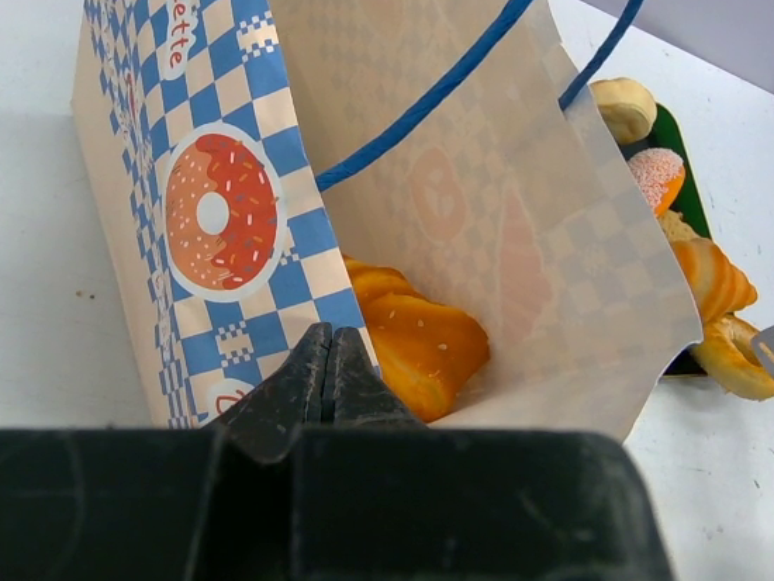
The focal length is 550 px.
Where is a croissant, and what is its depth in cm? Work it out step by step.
Position in the image: (721, 286)
Opposite edges: (701, 238), (731, 311)
Apparent span = √((731 - 701)² + (311 - 238)²) = 79 px
Actual span ≈ 7.5 cm
Depth = focal length · actual span / apparent span = 550 · 7.5 / 79 = 52.2 cm
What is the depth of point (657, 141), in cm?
63.3
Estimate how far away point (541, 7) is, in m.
0.204
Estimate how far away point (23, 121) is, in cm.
39.2
